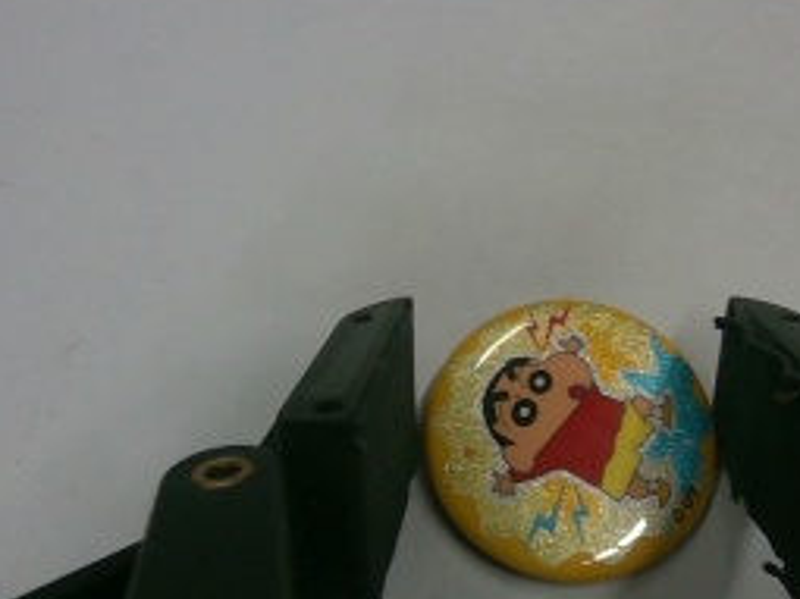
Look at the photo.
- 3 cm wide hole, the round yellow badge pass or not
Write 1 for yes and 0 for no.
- 0
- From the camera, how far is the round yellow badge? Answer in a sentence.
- Looking through the camera, the round yellow badge is about 9.9 cm away.
